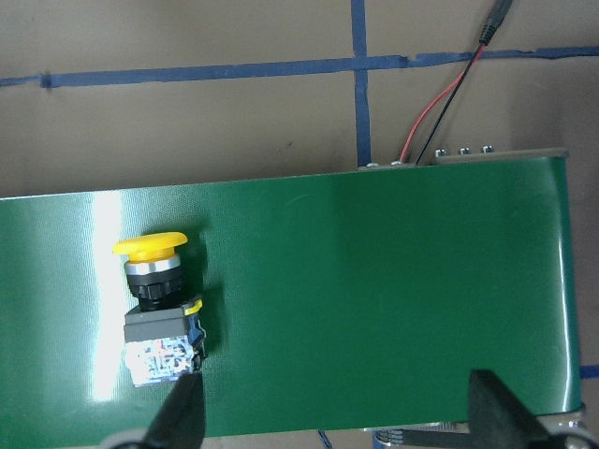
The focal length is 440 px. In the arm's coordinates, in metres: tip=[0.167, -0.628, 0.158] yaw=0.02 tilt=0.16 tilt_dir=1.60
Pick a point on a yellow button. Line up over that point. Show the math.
Yellow button: at (159, 309)
Going straight down, the gripper lands at: (322, 330)
Offset right in the picture ≈ -0.091 m
Offset up in the picture ≈ 0.017 m
Picture right, in the arm's axes = (cos(yaw), sin(yaw)) = (cos(0.02), sin(0.02)) = (1.000, 0.020)
Picture up, in the arm's axes = (-sin(yaw), cos(yaw)) = (-0.020, 1.000)
Move = offset right * picture right + offset up * picture up = -0.091 * (1.000, 0.020) + 0.017 * (-0.020, 1.000) = (-0.091, 0.015) m
New position = tip + move = (0.167, -0.628) + (-0.091, 0.015) = (0.076, -0.613) m
Length of the move = sqrt((-0.091)^2 + 0.015^2) = 0.092 m
Already lined up (within 0.02 m)? 0.092 >= 0.02, so no
